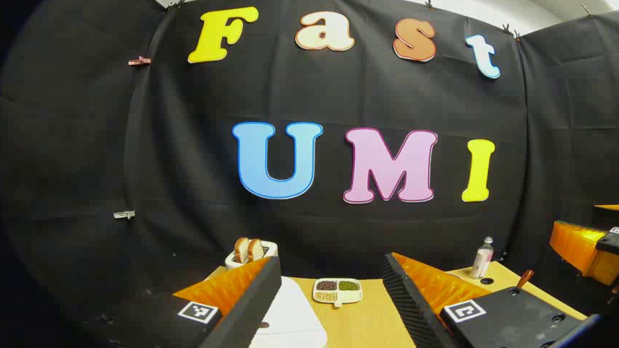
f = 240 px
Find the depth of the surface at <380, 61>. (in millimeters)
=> 751 mm.
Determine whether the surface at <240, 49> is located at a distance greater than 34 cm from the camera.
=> Yes.
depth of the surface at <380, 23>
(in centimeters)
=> It's roughly 73.4 cm from the lens.
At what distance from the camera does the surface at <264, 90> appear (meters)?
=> It's 0.790 m away.
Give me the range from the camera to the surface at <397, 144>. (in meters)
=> Roughly 0.775 m.
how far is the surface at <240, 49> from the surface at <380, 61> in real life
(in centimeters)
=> About 56.3 cm.
